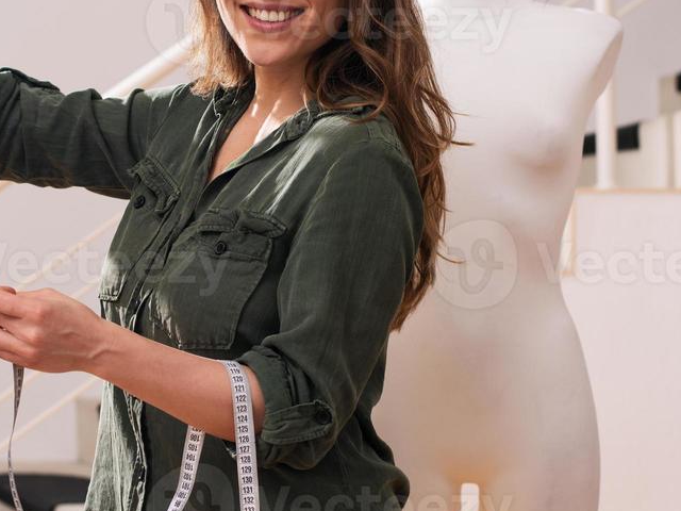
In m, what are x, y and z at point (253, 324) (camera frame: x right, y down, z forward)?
(-0.10, 0.08, 1.53)

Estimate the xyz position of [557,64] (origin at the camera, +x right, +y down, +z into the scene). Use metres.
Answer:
(0.35, -0.31, 2.22)

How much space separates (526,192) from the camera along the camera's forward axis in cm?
219

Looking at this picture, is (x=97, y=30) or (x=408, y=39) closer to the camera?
(x=408, y=39)

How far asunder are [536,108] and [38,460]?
2993mm

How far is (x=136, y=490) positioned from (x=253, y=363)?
0.84 ft

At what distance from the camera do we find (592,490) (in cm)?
221

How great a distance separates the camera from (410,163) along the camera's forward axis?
60.8 inches

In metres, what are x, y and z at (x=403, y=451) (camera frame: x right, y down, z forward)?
(0.10, 0.32, 2.18)

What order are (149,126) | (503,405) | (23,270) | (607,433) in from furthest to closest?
1. (23,270)
2. (607,433)
3. (503,405)
4. (149,126)

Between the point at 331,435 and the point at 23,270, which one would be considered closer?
the point at 331,435

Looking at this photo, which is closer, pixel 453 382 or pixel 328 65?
pixel 328 65

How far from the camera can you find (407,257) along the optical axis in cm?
152

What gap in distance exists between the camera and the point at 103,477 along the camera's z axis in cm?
161

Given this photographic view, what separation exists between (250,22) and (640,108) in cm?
381

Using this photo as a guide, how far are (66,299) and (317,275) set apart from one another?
29 centimetres

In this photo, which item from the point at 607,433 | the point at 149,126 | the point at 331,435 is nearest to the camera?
the point at 331,435

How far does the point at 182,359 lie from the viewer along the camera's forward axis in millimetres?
1360

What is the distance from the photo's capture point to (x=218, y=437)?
147 centimetres

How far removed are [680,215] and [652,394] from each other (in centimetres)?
42

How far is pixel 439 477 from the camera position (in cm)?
220

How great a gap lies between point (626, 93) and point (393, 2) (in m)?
3.69

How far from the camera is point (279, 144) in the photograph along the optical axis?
1591 millimetres
